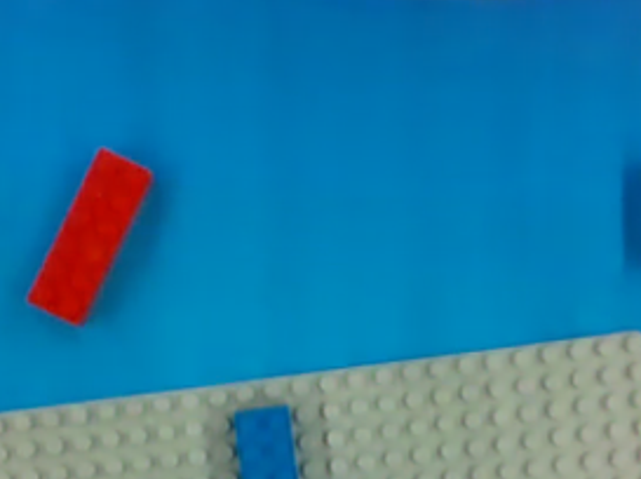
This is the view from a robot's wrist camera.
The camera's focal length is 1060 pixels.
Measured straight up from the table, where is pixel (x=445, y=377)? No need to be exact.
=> 0 cm
